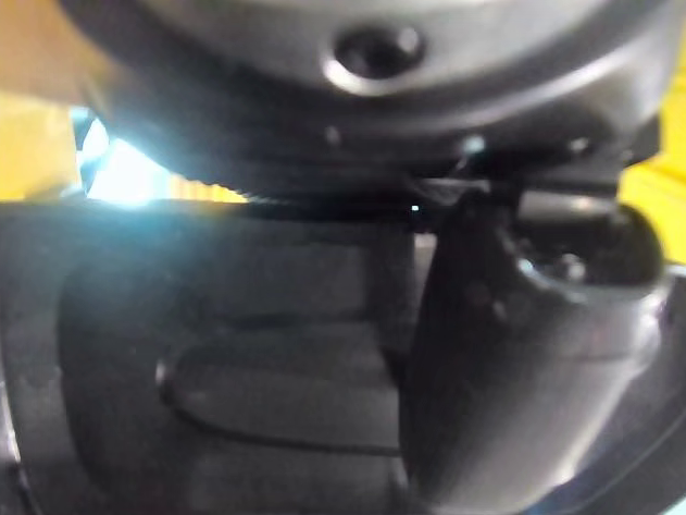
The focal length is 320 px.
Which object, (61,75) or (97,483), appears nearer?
(61,75)

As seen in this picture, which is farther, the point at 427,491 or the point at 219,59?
the point at 427,491

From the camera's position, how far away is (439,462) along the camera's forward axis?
0.210ft

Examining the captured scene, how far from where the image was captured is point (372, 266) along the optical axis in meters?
0.086

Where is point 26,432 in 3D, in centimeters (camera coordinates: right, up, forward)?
(-9.6, -5.3, 10.2)

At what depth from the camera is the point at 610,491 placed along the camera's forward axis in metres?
0.138

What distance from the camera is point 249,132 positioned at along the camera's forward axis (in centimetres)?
4.6

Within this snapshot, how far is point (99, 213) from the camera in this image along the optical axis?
9.0cm

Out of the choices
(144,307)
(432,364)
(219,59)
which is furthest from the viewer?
(144,307)

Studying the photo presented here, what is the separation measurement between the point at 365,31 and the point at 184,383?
9.8cm

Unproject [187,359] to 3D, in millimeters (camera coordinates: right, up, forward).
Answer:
(-44, -30, 96)

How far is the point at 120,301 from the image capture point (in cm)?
9.5

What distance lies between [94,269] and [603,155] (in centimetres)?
11.6

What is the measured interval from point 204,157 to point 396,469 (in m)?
0.099

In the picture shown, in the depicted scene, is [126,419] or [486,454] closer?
[486,454]

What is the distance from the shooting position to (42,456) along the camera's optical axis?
103 mm

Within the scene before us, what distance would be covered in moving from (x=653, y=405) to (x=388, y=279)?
0.422ft

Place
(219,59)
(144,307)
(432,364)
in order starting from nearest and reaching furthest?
1. (219,59)
2. (432,364)
3. (144,307)

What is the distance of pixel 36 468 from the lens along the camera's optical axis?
104 mm

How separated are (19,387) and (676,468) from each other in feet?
0.828

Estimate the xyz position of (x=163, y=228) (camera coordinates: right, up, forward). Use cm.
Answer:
(-4.6, 0.7, 8.9)

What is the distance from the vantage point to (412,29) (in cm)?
3.5
